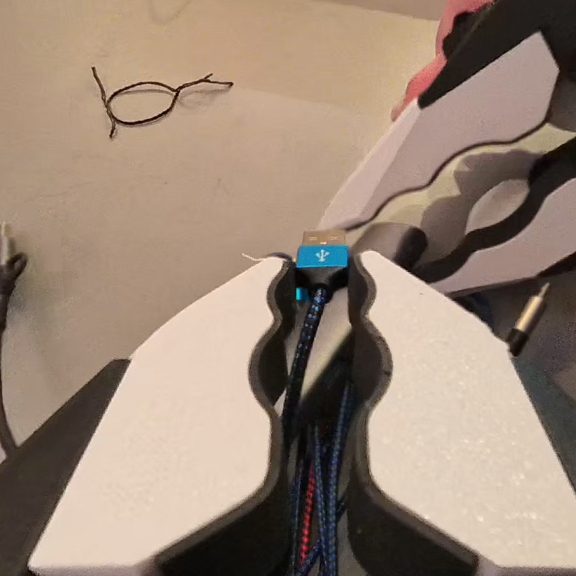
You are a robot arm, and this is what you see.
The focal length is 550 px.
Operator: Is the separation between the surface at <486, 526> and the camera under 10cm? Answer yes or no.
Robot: yes
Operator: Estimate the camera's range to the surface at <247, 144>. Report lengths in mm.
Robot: 287mm
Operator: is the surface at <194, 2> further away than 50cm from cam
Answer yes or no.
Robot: no
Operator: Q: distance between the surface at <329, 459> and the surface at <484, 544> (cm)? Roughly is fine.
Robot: 13cm
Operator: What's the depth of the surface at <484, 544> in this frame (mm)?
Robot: 62mm
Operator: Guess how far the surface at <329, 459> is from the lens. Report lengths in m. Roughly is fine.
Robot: 0.18m
